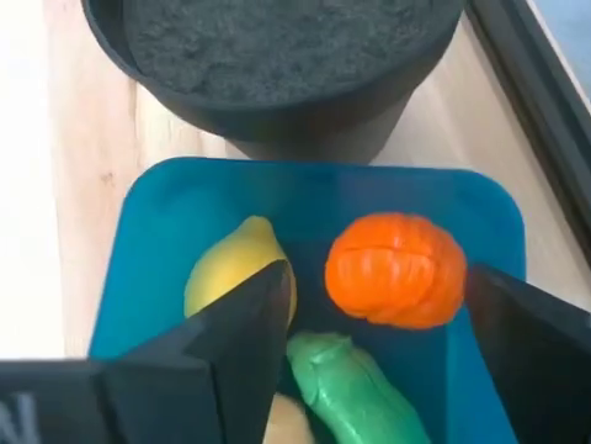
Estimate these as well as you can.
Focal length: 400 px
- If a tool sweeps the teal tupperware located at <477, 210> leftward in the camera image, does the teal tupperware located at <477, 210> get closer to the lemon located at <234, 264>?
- yes
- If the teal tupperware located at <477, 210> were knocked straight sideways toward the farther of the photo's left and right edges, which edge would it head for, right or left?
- left
